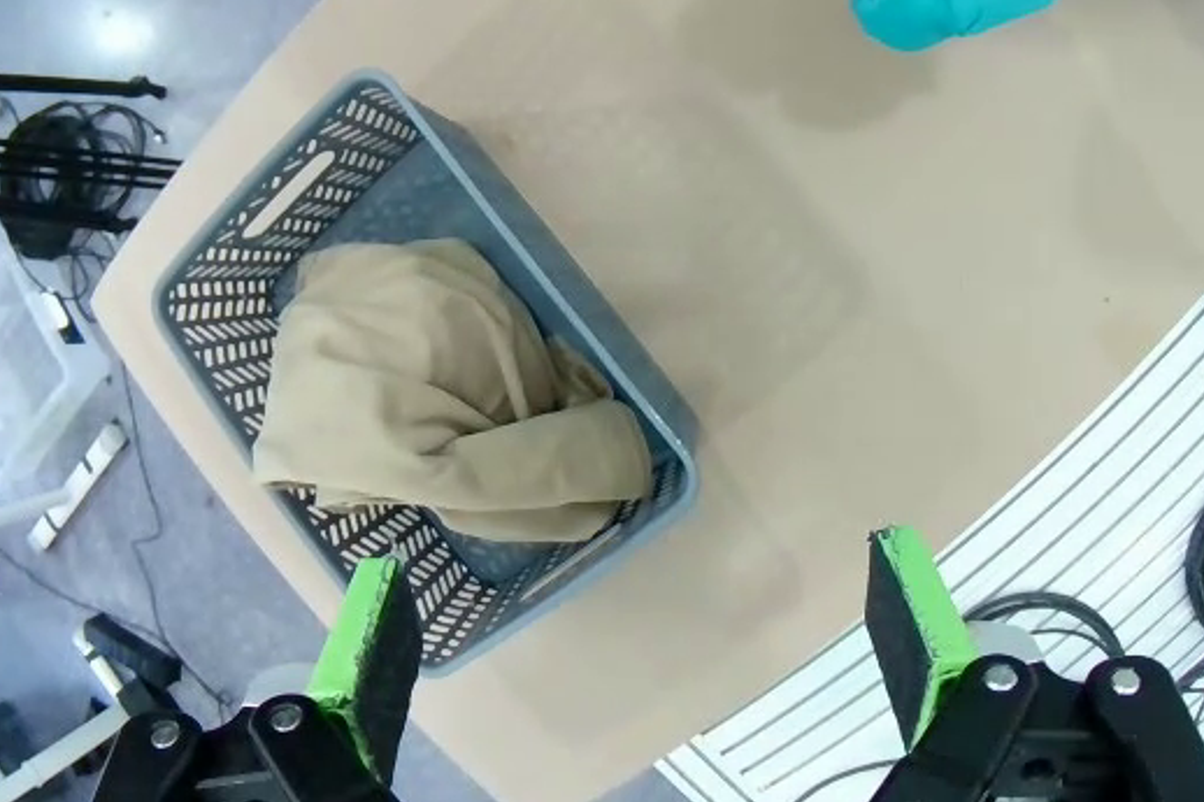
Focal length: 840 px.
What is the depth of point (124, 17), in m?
1.63
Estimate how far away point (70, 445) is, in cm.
173.6
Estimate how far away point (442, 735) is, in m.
0.60
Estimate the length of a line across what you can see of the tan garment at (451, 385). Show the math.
Actual size ≈ 21.9 cm
Edges: (274, 350), (636, 422)
Apparent size = sqrt((636 - 274)^2 + (422 - 350)^2) = 369 px
